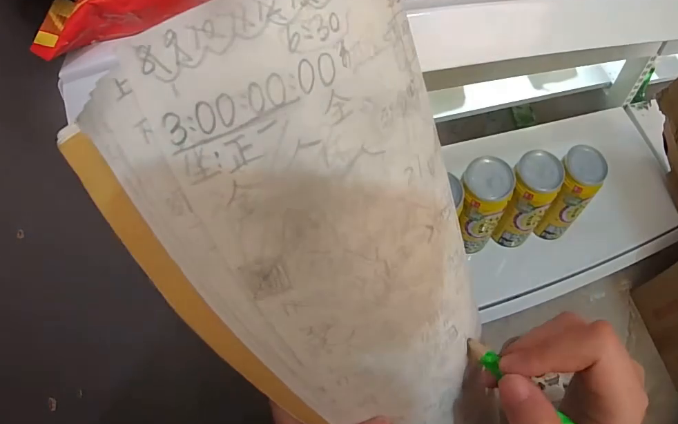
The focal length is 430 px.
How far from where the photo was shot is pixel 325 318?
0.439 feet

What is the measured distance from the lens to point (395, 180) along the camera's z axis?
0.398 ft

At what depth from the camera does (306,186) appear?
109 mm

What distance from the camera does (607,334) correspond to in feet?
0.426

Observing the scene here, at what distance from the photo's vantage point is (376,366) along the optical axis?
6.03 inches

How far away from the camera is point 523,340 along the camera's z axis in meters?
0.159

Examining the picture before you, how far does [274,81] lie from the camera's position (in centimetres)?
9.5
